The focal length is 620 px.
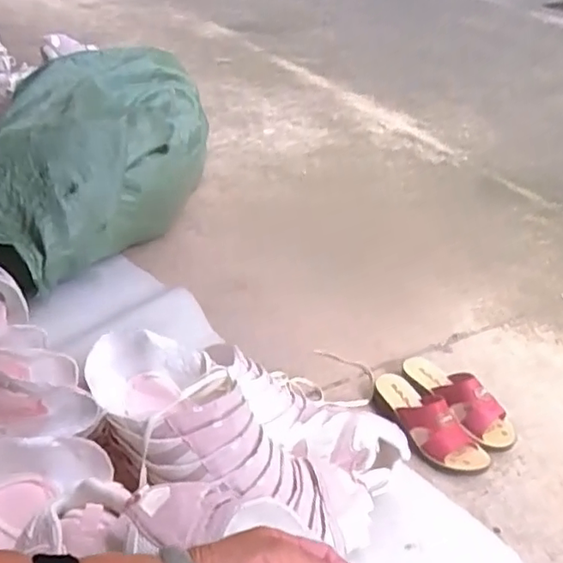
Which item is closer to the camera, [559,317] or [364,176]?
[559,317]

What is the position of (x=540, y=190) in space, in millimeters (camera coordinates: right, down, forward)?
(773, -272, 1879)

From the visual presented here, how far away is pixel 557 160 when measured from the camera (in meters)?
1.965

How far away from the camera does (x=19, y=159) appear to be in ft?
4.039

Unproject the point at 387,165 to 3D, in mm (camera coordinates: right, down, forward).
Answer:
(332, -364, 1967)

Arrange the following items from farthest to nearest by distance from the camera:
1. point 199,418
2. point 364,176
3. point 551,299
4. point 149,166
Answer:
point 364,176
point 551,299
point 149,166
point 199,418

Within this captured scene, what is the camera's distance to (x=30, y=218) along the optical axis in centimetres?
119.9

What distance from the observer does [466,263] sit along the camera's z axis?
148.6 centimetres

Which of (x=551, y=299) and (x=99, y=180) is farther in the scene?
(x=551, y=299)

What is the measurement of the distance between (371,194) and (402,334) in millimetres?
631

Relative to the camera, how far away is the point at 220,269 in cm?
140.2

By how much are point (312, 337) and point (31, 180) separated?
62.4cm

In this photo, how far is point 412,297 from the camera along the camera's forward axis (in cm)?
133.5

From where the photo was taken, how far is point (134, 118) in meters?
1.293

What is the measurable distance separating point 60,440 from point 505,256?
119.8cm

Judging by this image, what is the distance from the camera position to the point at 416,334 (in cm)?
122.9

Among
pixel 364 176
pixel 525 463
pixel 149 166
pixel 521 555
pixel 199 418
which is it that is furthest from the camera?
pixel 364 176

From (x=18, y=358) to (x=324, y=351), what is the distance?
0.594 m

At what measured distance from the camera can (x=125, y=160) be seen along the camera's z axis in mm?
1216

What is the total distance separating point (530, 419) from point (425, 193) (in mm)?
876

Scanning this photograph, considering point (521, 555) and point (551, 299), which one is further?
point (551, 299)

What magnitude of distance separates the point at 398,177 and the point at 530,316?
0.684 m

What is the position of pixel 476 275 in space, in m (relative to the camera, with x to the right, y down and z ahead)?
(0.454, -0.014, 1.451)
